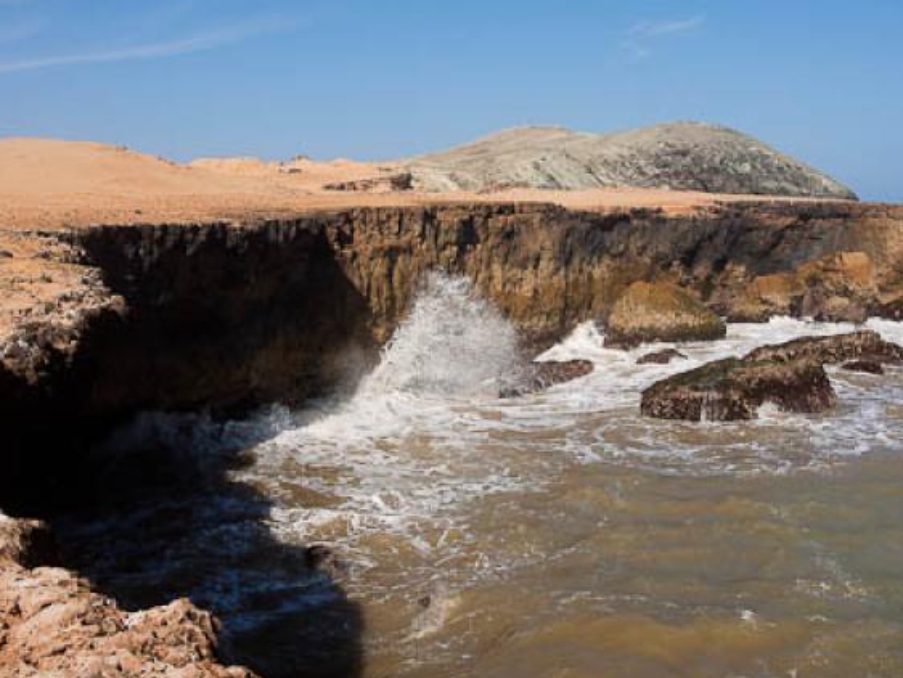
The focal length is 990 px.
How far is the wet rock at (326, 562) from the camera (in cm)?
750.0
